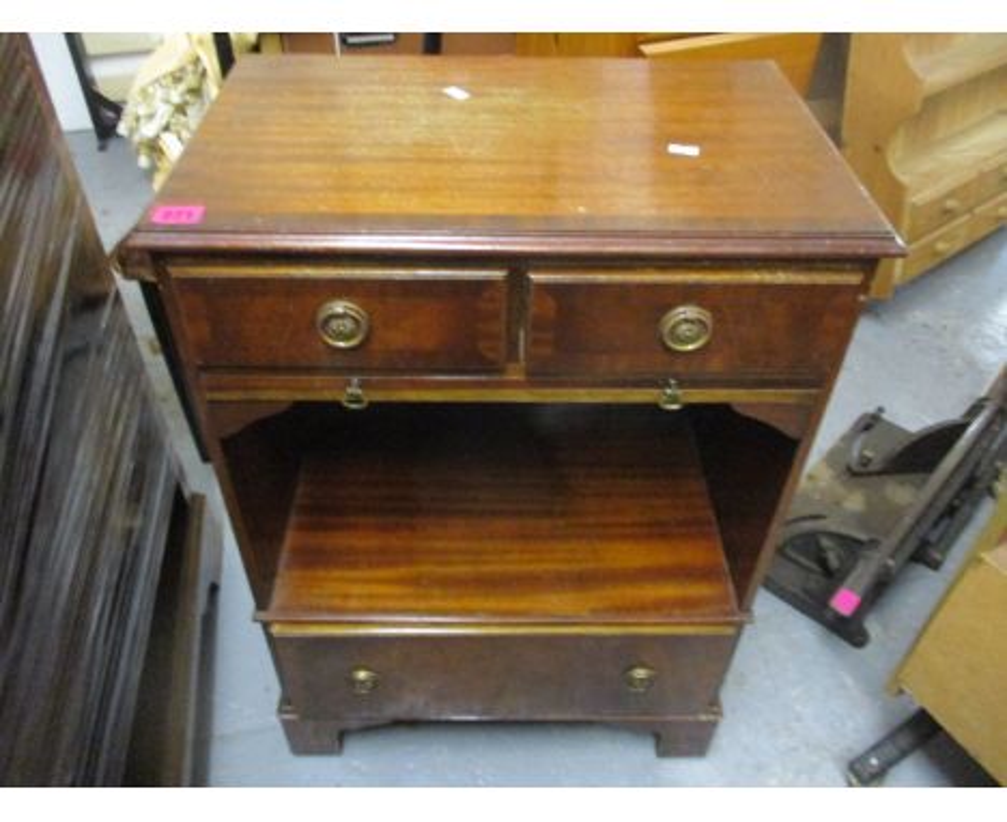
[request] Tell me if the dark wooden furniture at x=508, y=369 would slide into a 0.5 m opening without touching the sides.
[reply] nope
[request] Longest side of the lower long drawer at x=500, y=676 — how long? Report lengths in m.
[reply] 0.53 m
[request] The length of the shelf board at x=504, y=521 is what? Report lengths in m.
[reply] 0.52 m
